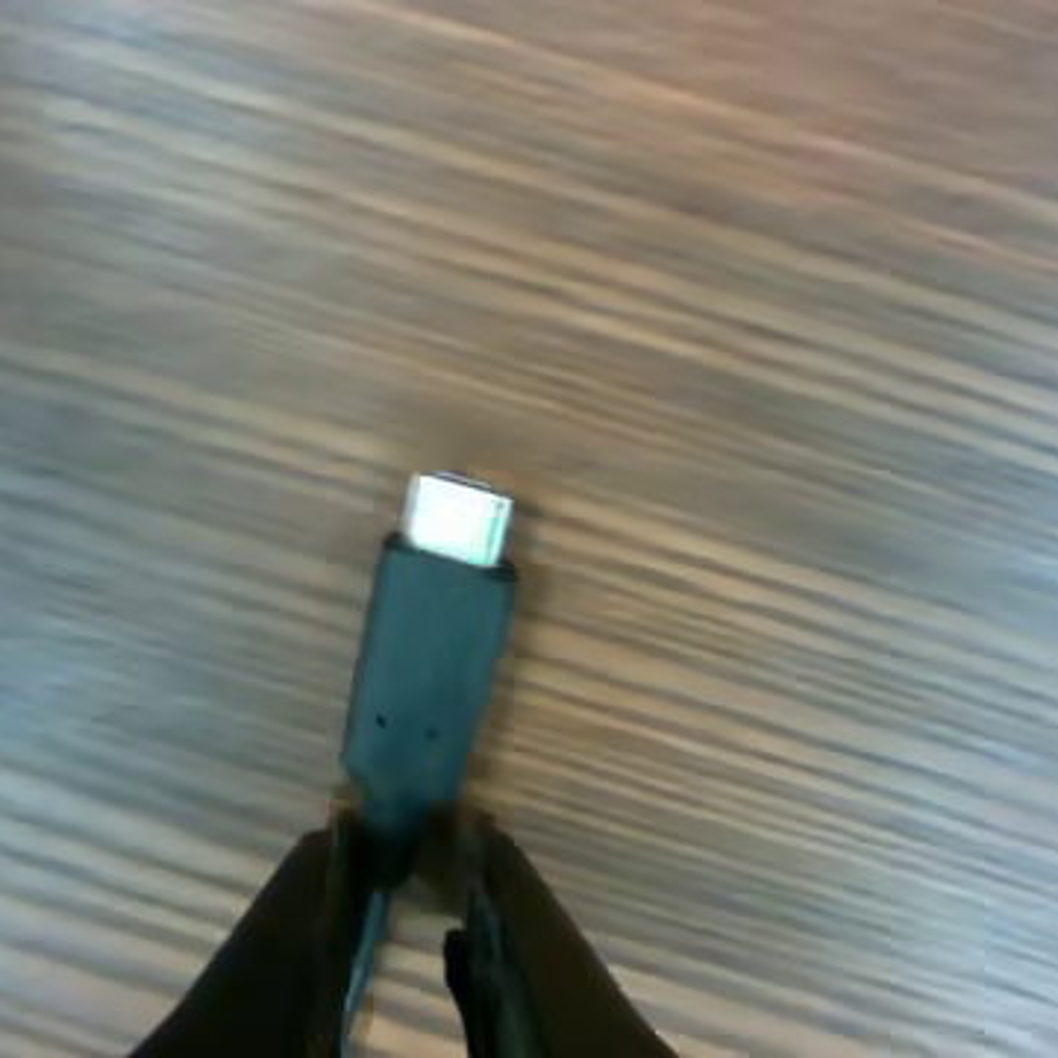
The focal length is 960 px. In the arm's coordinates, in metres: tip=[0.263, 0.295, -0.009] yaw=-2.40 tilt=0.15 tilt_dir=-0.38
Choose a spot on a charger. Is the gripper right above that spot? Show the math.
Charger: at (427, 674)
Spot straight below the gripper: (409, 875)
Gap right in the picture ≈ 0.002 m
Gap up in the picture ≈ 0.023 m
Picture right, in the arm's axes = (cos(yaw), sin(yaw)) = (cos(-2.40), sin(-2.40)) = (-0.737, -0.675)
Picture up, in the arm's axes = (-sin(yaw), cos(yaw)) = (0.675, -0.737)
Move = gap right · picture right + gap up · picture up = 0.002 · (-0.737, -0.675) + 0.023 · (0.675, -0.737) = (0.014, -0.018) m
Goal = tip + move = (0.263, 0.295) + (0.014, -0.018) = (0.277, 0.277) m
Distance to move = √(0.014² + (-0.018)²) = 0.023 m
Lined up (within 0.02 m)? 0.023 ≥ 0.02, so no
